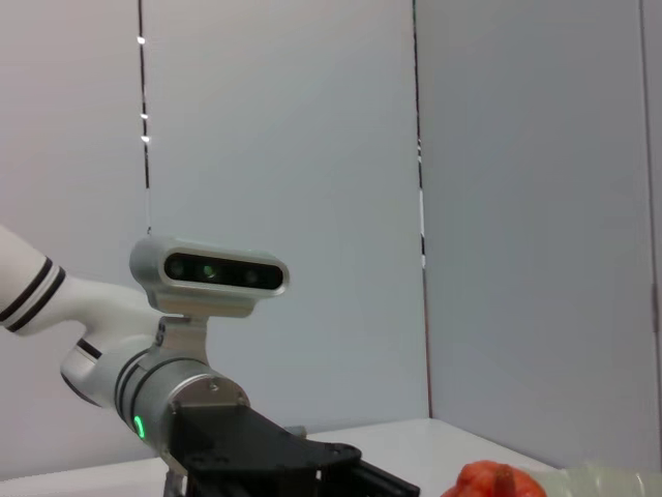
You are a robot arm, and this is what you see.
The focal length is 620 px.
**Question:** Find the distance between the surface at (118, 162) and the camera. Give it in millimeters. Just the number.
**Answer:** 814

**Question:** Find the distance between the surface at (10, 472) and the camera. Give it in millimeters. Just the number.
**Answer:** 764

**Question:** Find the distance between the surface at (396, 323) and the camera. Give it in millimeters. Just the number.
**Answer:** 947

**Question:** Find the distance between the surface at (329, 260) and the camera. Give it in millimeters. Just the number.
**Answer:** 910

